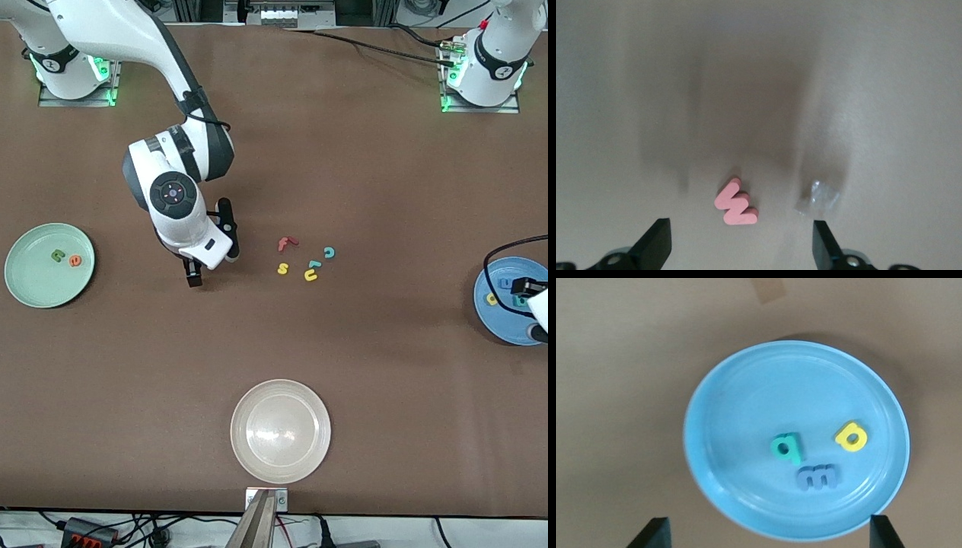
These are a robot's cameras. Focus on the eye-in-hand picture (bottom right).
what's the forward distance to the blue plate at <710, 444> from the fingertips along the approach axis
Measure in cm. 15.4
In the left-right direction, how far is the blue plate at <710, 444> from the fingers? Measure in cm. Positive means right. -6.8
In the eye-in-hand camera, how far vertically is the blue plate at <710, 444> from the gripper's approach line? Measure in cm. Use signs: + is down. -0.2
